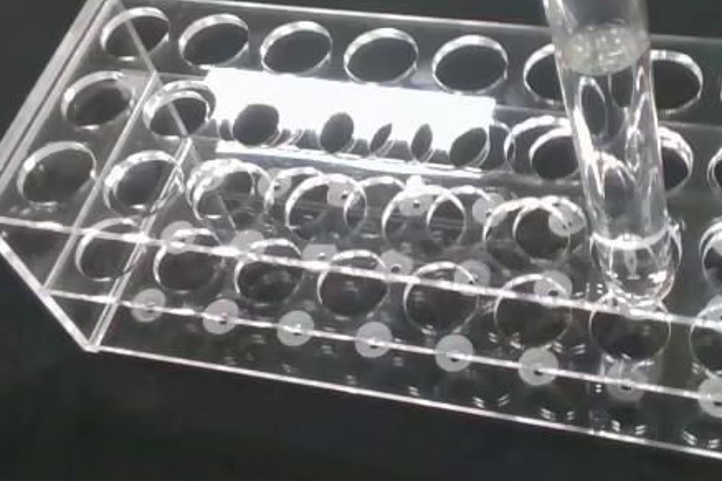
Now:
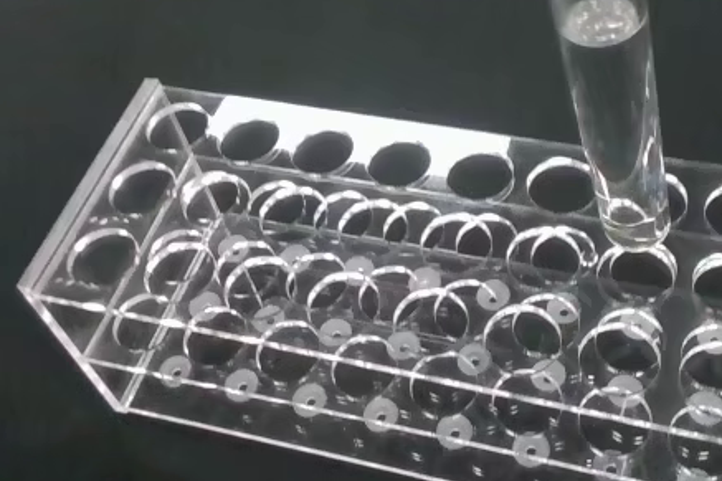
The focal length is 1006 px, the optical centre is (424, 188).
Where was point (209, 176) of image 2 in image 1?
[172, 89]
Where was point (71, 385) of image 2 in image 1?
[32, 323]
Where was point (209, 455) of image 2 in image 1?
[189, 391]
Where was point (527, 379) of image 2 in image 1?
[531, 289]
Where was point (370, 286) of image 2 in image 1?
[356, 200]
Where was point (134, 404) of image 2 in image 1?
[105, 341]
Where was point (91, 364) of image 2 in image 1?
[54, 297]
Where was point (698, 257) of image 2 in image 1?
[715, 143]
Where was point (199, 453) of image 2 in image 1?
[178, 390]
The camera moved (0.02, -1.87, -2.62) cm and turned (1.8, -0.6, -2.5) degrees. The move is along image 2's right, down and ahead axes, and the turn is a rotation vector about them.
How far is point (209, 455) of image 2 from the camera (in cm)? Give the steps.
Match in image 1: (189, 391)
Lens distortion: small
Without the rotation = (189, 391) rotated by (-1.8, 0.6, 2.5) degrees = (189, 413)
Shift in y = 413 - 455 = -42 px
Pixels from centre = 413 - 188 = 225 px
Depth = (focal length * move down - pixels from centre * move ahead) / shift = (1006 * (-1.87) - 225 * (-2.62)) / (-42) = (-1881.22 - (-589.5)) / (-42) = -1291.72 / (-42) = 30.8 cm
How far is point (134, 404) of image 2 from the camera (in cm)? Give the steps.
Match in image 1: (105, 341)
Lens distortion: small
Without the rotation = (105, 341) rotated by (-1.8, 0.6, 2.5) degrees = (108, 359)
Shift in y = 359 - 404 = -45 px
Pixels from centre = 359 - 188 = 171 px
Depth = (focal length * move down - pixels from centre * move ahead) / shift = (1006 * (-1.87) - 171 * (-2.62)) / (-45) = (-1881.22 - (-448.02)) / (-45) = -1433.2 / (-45) = 31.8 cm
